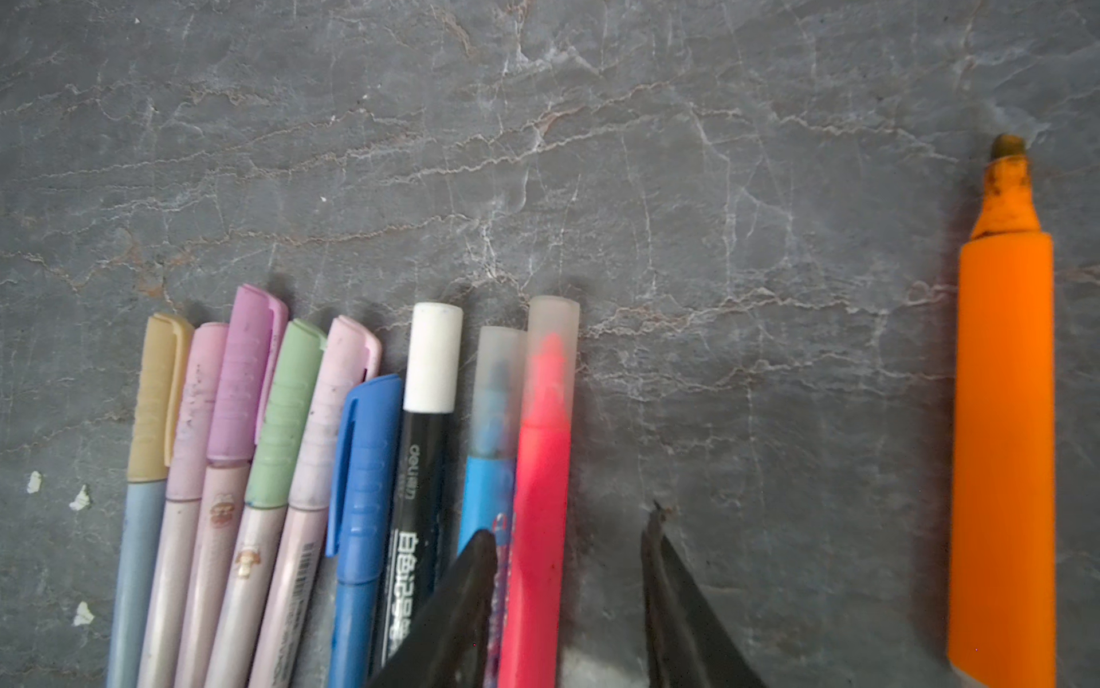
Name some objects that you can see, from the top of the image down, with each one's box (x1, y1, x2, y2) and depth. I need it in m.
orange highlighter: [948, 135, 1056, 688], 0.080 m
pink highlighter: [174, 284, 288, 688], 0.139 m
pink highlighter: [497, 296, 579, 688], 0.102 m
black marker: [371, 302, 463, 674], 0.111 m
yellow capped pen: [107, 313, 194, 688], 0.145 m
pink capped pen: [249, 316, 382, 688], 0.128 m
green capped pen: [207, 319, 327, 686], 0.131 m
pink capped pen: [138, 323, 228, 688], 0.130 m
blue pen: [459, 327, 526, 688], 0.110 m
blue pen: [325, 375, 403, 688], 0.119 m

